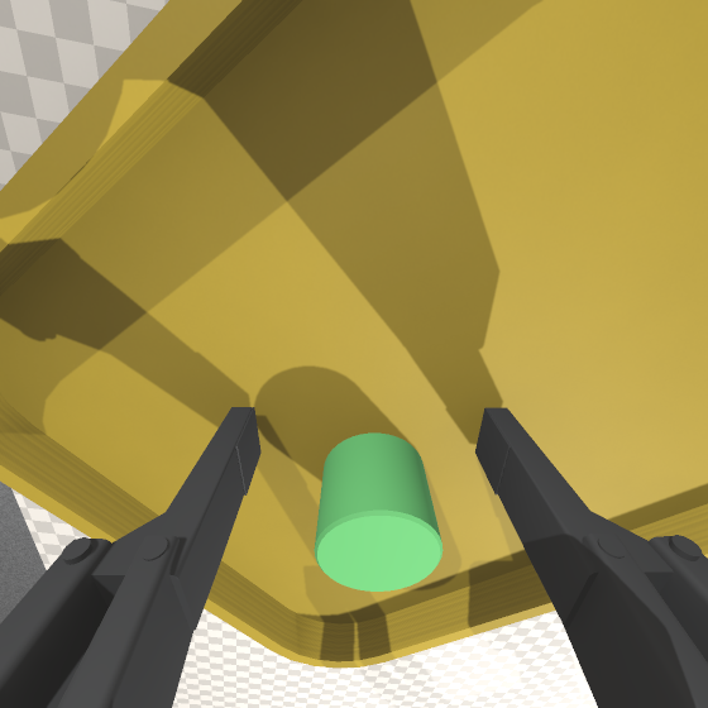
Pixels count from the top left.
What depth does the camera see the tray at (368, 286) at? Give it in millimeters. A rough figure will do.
It's 97mm away.
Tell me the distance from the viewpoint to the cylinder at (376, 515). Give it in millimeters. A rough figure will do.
Around 92mm.
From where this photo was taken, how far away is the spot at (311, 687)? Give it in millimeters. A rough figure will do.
Roughly 226mm.
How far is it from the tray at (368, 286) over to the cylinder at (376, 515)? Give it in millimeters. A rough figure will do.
I get 65mm.
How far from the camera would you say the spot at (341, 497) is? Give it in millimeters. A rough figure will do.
Its depth is about 100mm.
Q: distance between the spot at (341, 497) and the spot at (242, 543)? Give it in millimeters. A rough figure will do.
Close to 82mm.
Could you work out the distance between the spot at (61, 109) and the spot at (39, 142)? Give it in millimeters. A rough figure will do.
My estimate is 11mm.
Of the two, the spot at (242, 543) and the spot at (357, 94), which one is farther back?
The spot at (242, 543) is deeper.
